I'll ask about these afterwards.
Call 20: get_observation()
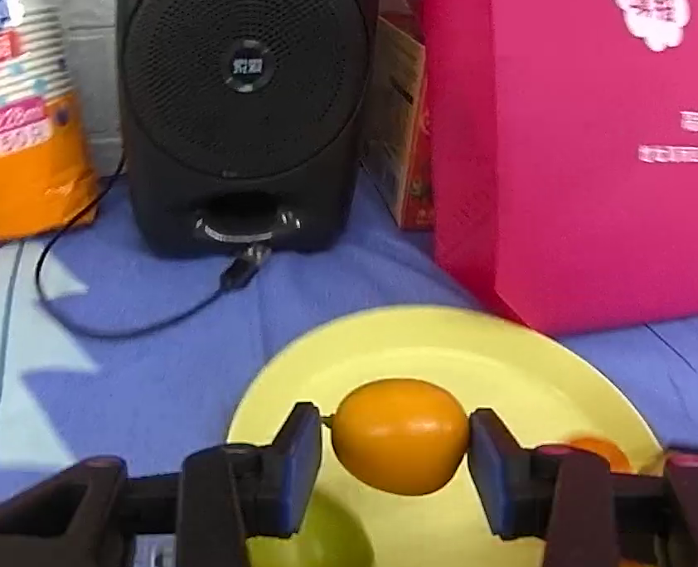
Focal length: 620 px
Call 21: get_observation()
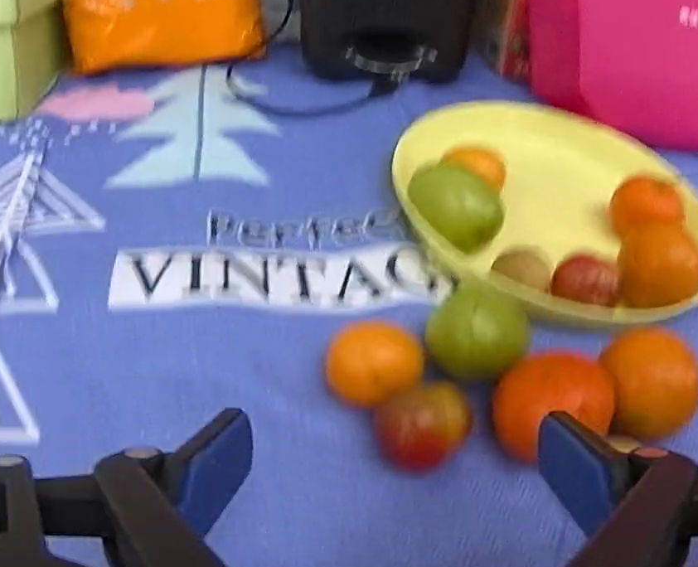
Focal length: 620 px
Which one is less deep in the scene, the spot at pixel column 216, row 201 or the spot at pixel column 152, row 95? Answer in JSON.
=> {"answer": "spot at pixel column 216, row 201"}
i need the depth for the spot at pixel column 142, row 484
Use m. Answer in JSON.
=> {"answer_m": 0.087}
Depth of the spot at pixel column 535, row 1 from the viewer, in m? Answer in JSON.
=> {"answer_m": 0.387}
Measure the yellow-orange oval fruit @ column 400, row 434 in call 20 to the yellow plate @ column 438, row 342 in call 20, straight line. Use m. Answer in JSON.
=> {"answer_m": 0.156}
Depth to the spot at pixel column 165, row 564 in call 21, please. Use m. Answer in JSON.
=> {"answer_m": 0.066}
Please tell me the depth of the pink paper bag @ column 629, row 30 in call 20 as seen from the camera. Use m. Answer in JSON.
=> {"answer_m": 0.271}
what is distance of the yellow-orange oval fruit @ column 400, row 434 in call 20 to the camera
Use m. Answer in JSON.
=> {"answer_m": 0.142}
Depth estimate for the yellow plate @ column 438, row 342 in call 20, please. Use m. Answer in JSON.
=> {"answer_m": 0.294}
